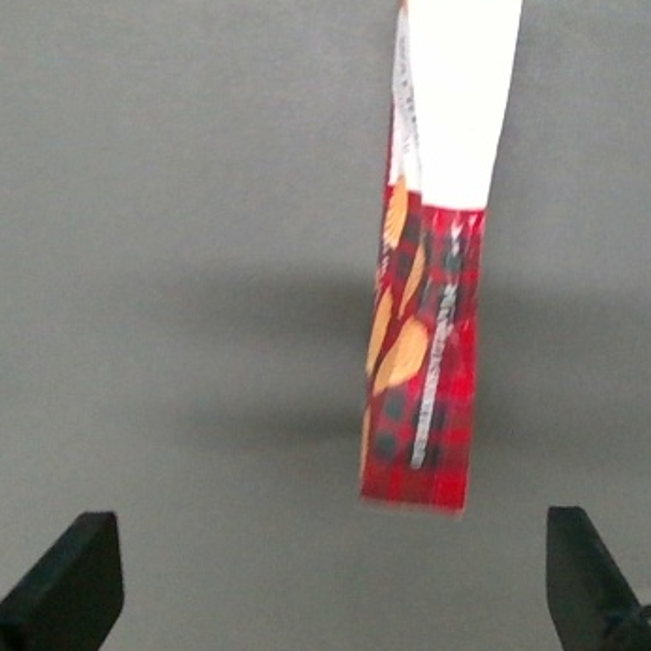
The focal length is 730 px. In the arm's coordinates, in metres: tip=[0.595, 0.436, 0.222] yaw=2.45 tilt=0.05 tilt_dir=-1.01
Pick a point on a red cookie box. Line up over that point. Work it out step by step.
Red cookie box: pixel (433, 234)
Going straight down, the gripper lands at: (366, 363)
Error right in the picture ≈ 0.027 m
Error up in the picture ≈ 0.054 m
Picture right, in the arm's axes = (cos(yaw), sin(yaw)) = (cos(2.45), sin(2.45)) = (-0.770, 0.638)
Picture up, in the arm's axes = (-sin(yaw), cos(yaw)) = (-0.638, -0.770)
Move = error right × picture right + error up × picture up = 0.027 × (-0.770, 0.638) + 0.054 × (-0.638, -0.770) = (-0.055, -0.024) m
Goal = tip + move = (0.595, 0.436) + (-0.055, -0.024) = (0.540, 0.412) m
Distance to move = √((-0.055)² + (-0.024)²) = 0.060 m
Lined up to begin with (within 0.02 m)? 0.060 ≥ 0.02, so no
